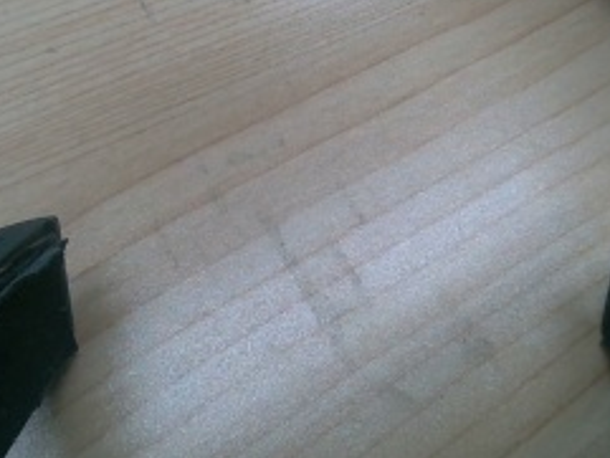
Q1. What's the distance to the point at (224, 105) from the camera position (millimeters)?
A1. 118

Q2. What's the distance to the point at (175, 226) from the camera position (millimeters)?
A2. 106

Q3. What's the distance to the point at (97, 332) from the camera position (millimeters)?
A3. 98

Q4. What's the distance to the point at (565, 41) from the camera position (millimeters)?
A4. 128

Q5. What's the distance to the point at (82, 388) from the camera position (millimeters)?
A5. 94

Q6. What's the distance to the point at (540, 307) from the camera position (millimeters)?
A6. 102

